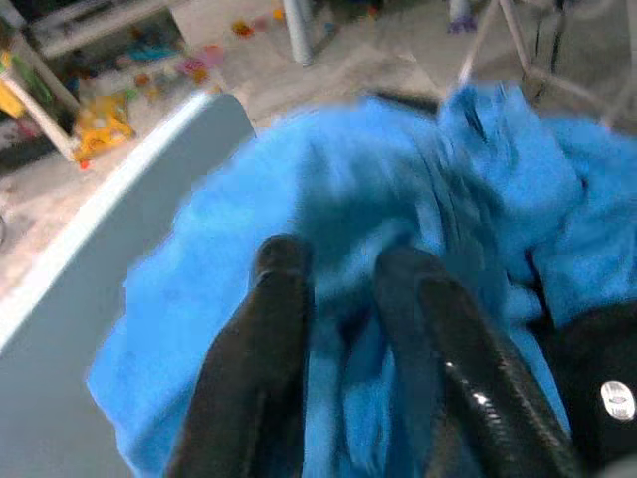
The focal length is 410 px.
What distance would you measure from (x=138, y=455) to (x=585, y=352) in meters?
0.222

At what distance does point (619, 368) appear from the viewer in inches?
8.07

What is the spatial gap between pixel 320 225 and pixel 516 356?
89mm

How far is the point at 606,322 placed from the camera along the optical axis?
0.702 feet

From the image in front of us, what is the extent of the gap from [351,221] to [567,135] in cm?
19.5

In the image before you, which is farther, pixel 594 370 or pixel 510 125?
pixel 510 125

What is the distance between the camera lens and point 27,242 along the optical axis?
123.8cm

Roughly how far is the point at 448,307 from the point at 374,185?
0.086 m

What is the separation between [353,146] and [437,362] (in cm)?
10.6

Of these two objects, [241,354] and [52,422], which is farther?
[52,422]

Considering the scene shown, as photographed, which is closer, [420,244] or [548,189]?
[420,244]

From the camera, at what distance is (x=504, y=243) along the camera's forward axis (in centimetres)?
24.2

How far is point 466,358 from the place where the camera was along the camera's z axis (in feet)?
0.199

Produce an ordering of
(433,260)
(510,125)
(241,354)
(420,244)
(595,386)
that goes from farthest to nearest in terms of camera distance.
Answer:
(510,125) → (595,386) → (420,244) → (433,260) → (241,354)

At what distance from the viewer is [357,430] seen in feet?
0.429

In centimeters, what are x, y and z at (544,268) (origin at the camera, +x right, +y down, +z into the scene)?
(13.4, 1.8, 24.5)

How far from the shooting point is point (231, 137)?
0.416 metres

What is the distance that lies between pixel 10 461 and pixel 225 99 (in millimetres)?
334

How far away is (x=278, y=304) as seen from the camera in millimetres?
69

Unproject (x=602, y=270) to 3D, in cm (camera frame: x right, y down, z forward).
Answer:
(15.7, 1.8, 22.8)

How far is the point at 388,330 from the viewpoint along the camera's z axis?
8.7 centimetres

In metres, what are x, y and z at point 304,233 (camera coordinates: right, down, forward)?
(-0.007, -0.002, 0.140)

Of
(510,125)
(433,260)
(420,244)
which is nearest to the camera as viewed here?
(433,260)
